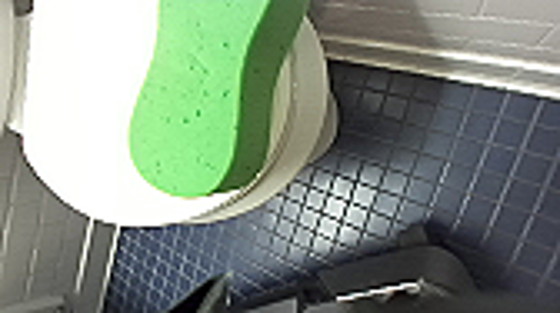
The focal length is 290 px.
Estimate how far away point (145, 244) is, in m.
1.011
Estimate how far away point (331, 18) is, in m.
0.519
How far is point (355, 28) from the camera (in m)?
0.529
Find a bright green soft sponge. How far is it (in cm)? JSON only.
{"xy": [201, 121], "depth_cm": 23.0}
